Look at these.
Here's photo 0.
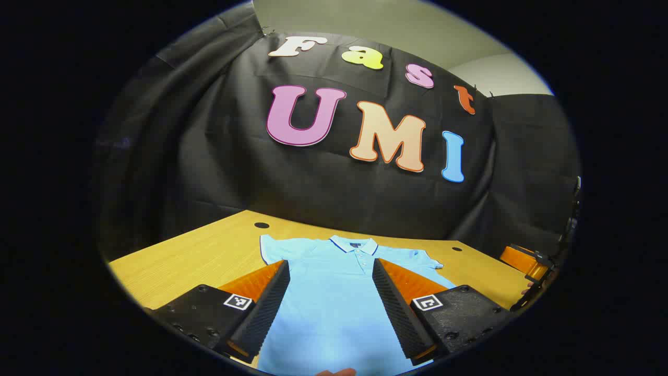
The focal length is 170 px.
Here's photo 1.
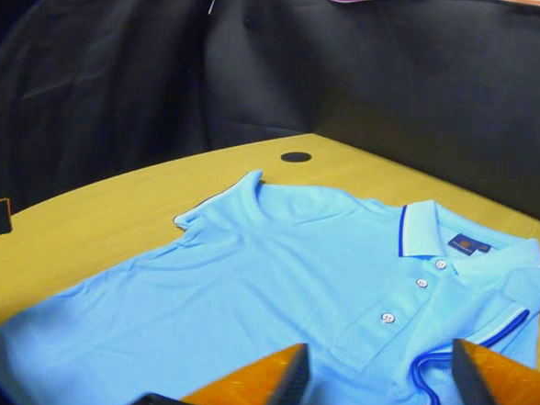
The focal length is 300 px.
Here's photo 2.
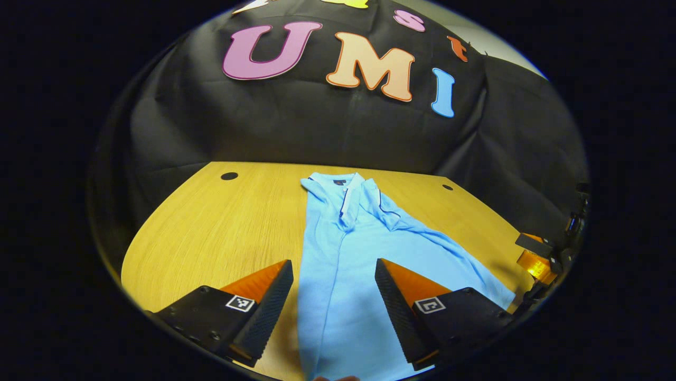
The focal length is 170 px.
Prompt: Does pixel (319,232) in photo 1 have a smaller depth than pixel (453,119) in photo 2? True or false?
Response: true

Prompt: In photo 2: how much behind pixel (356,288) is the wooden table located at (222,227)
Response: approximately 2.0 in

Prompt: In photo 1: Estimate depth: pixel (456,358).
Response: approximately 4.1 in

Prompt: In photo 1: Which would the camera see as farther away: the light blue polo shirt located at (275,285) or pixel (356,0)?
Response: pixel (356,0)

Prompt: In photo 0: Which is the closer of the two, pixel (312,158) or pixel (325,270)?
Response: pixel (325,270)

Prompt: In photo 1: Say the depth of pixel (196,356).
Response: approximately 6.7 in

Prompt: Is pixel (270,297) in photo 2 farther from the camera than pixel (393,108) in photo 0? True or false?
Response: false

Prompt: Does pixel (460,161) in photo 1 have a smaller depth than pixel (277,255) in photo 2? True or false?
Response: false

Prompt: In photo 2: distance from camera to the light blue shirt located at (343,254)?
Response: approximately 9.5 in

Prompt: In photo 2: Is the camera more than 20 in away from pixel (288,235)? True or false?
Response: false

